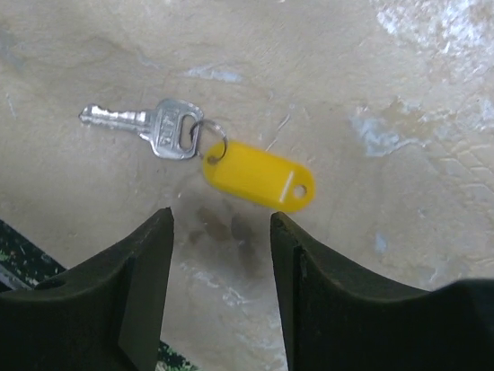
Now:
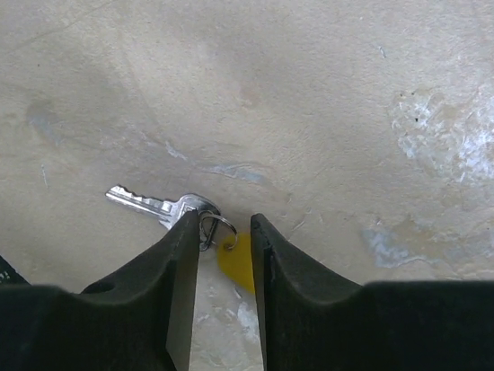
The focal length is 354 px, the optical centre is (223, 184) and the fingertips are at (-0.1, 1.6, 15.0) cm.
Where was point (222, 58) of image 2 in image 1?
out of view
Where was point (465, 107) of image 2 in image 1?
out of view
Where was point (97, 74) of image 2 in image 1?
out of view
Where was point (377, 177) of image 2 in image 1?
[359, 59]
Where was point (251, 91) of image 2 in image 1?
out of view
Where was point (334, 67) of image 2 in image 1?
out of view
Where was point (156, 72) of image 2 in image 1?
out of view
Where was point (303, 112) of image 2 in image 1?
out of view
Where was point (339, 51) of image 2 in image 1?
out of view
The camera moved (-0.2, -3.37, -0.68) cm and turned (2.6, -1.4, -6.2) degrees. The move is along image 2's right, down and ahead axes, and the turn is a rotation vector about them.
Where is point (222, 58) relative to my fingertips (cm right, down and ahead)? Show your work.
In image 1: out of view, so can't triangulate
Depth by eye ≈ 14.5 cm
Right of the camera = (x - centre x) · depth / focal length = (222 - 223) · 14.5 / 354 = 0.0 cm
Down from the camera = (y - centre y) · depth / focal length = (58 - 184) · 14.5 / 354 = -5.2 cm
From the fingertips = (right, down, depth) - fingertips = (0.0, -5.2, 14.5) - (-0.1, 1.6, 15.0) = (0.1, -6.8, -0.5) cm
Would closing now pinch that exact spot? no
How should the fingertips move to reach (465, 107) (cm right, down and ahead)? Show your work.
In image 1: out of view, so can't triangulate
Depth by eye ≈ 13.5 cm
Right of the camera ≈ 9.4 cm
Down from the camera ≈ -3.0 cm
From the fingertips = (right, down, depth) - fingertips = (9.4, -3.0, 13.5) - (-0.1, 1.6, 15.0) = (9.5, -4.6, -1.5) cm
Would closing now pinch that exact spot? no
